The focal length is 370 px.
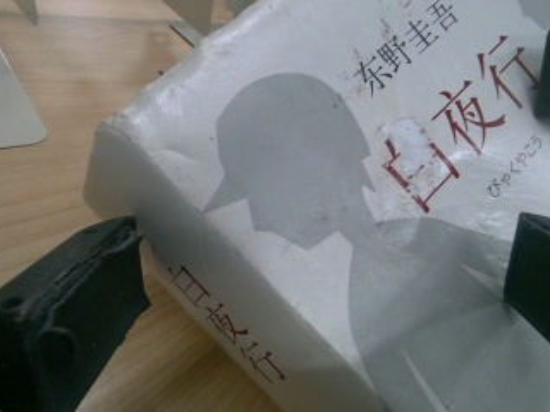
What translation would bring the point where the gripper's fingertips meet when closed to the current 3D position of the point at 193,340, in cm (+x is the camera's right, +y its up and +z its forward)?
(-4.4, -4.5, 3.3)

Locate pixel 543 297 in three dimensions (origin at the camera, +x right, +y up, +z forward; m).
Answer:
(0.058, -0.020, 0.079)

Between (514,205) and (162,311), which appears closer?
(514,205)

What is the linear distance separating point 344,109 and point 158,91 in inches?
1.77

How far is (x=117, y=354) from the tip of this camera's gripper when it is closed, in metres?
0.084

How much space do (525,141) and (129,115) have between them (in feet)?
0.338

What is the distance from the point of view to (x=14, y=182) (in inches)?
6.53

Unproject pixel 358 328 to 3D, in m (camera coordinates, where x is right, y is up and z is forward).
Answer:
(0.019, -0.028, 0.084)

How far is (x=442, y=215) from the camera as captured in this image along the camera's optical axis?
0.310ft

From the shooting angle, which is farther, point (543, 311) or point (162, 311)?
point (162, 311)

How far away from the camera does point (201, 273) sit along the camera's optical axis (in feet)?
0.299

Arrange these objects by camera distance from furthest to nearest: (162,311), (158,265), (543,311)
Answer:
(162,311)
(158,265)
(543,311)

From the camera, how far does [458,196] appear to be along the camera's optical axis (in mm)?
96

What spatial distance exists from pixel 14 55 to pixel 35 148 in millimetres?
85

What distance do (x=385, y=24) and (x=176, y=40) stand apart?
0.841ft

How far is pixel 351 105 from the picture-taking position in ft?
0.311

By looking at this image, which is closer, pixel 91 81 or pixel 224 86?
pixel 224 86

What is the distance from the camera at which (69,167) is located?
0.183 m

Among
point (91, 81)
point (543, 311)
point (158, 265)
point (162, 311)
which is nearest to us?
point (543, 311)

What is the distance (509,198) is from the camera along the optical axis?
9.8 cm

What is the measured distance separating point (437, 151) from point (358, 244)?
0.111 feet

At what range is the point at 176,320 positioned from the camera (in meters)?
0.149

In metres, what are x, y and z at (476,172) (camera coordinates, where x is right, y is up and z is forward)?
(0.054, 0.009, 0.098)

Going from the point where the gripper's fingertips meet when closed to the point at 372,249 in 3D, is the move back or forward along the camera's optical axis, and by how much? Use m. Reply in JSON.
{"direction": "back", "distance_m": 0.024}

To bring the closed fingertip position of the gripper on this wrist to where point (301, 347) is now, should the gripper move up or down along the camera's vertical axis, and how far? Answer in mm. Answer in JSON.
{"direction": "down", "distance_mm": 25}

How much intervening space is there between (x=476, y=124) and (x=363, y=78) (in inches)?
1.34

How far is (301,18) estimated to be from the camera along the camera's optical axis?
9.5 centimetres
